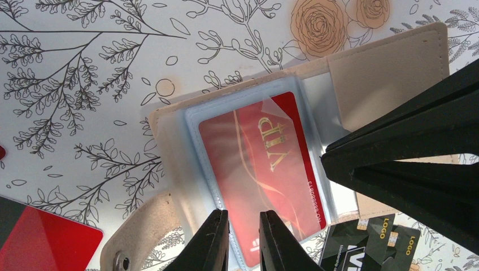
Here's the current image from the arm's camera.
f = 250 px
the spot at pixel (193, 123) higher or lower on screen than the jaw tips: Higher.
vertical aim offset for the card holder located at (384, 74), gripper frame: Up: 4.7 centimetres.
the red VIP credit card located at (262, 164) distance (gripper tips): 4.0 centimetres.
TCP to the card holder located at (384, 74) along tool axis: 5.4 centimetres.
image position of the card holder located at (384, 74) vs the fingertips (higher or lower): Higher.
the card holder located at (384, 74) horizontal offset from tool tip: Right: 7.1 centimetres.
